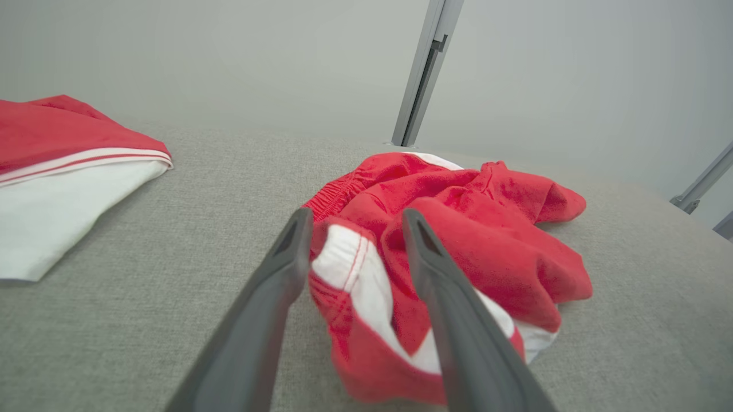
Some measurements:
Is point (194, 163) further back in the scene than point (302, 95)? no
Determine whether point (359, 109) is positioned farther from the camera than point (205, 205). yes
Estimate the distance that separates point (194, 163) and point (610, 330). approximately 15.4 in
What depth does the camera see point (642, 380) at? approximately 7.0 in
